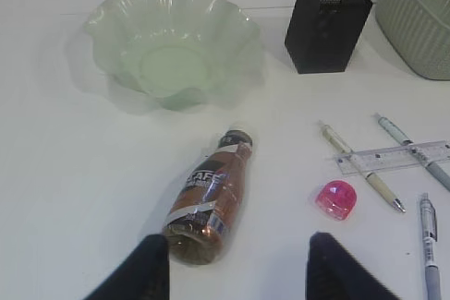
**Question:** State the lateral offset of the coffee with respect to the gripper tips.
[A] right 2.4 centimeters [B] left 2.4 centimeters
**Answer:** B

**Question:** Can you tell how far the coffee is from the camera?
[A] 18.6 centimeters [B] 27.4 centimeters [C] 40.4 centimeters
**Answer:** C

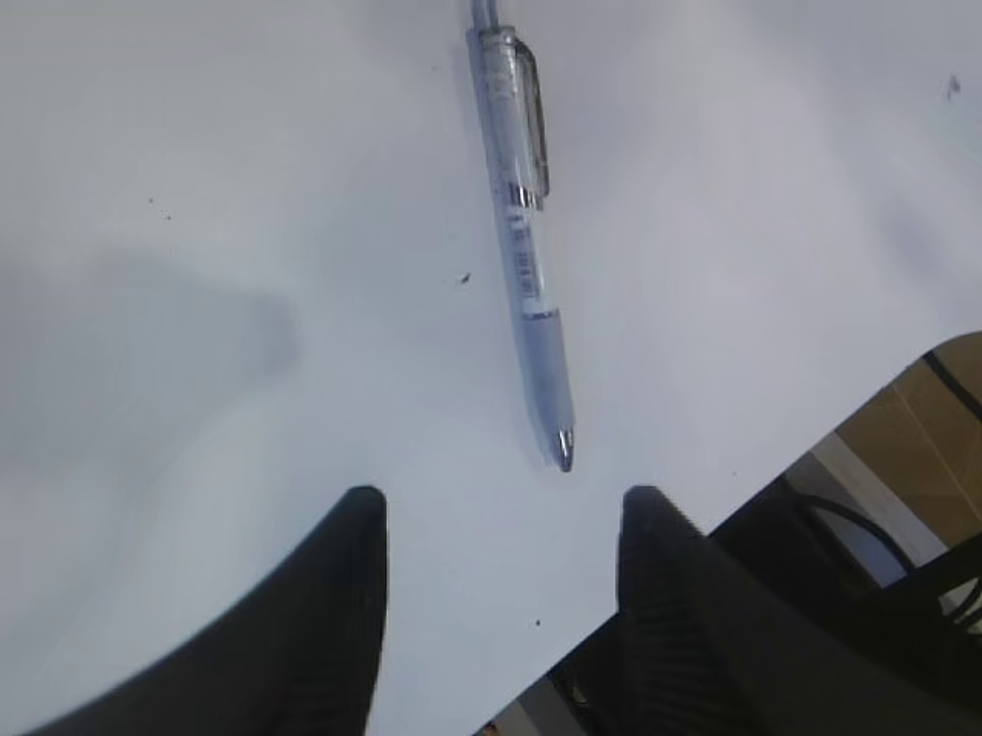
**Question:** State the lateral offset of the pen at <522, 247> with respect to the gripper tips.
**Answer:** right 0.6 centimeters

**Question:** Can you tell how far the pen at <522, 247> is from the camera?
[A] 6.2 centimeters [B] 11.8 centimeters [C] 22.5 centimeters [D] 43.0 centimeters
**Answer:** C

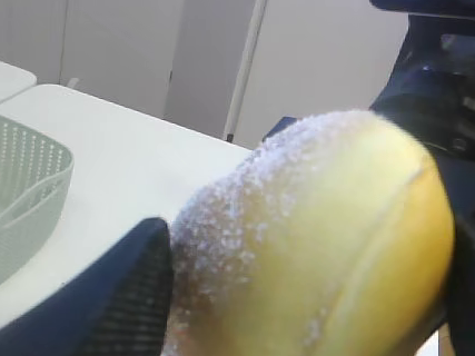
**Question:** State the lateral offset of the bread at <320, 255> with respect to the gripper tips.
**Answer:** right 0.2 centimeters

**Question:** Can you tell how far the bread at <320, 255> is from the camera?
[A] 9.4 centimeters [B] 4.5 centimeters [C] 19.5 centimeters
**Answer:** A

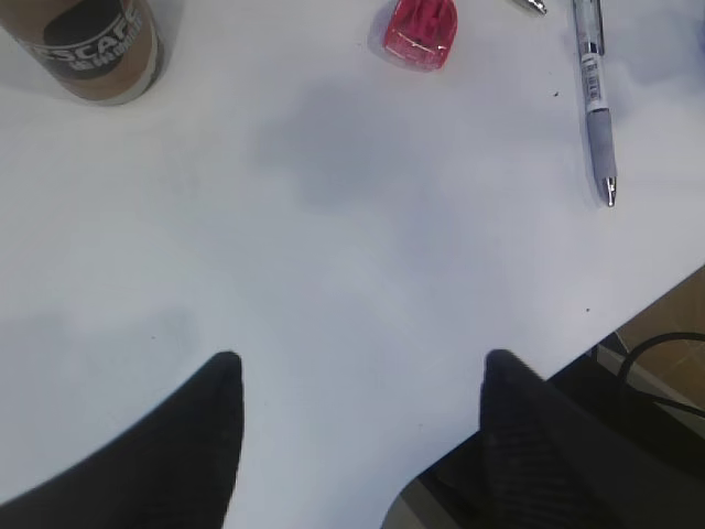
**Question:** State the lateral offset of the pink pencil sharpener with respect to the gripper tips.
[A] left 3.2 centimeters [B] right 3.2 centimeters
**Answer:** B

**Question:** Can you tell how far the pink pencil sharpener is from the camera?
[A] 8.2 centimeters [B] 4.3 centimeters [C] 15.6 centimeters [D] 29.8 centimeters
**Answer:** D

